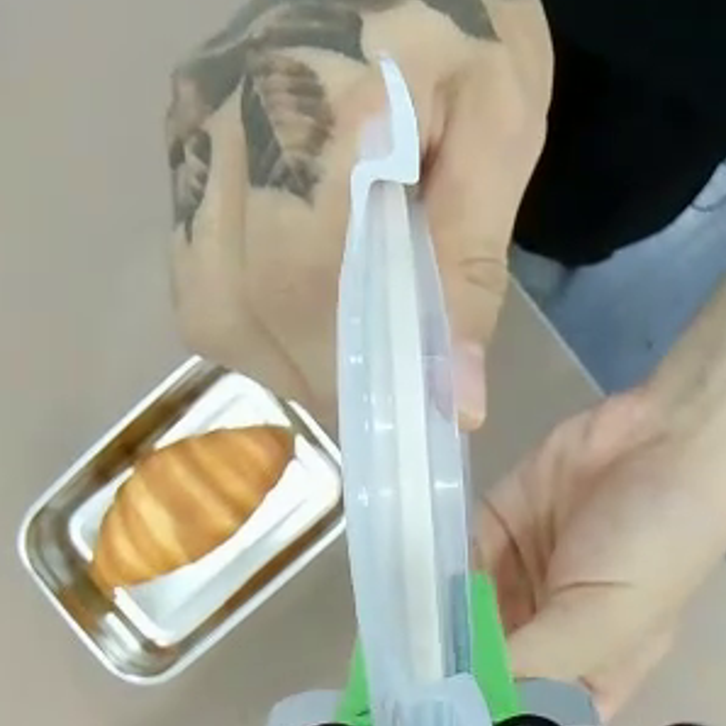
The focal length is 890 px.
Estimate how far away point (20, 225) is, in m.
0.52
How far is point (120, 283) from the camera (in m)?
0.53
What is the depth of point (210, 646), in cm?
49.4
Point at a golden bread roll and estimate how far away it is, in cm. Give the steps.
Pixel: (191, 495)
Opposite edges: (163, 447), (214, 547)
Apparent size = √((214 − 163)² + (547 − 447)²) = 112 px
Actual size ≈ 6.5 cm
Distance = focal length × actual size ÷ apparent size = 890 × 6.5 ÷ 112 = 51.7 cm
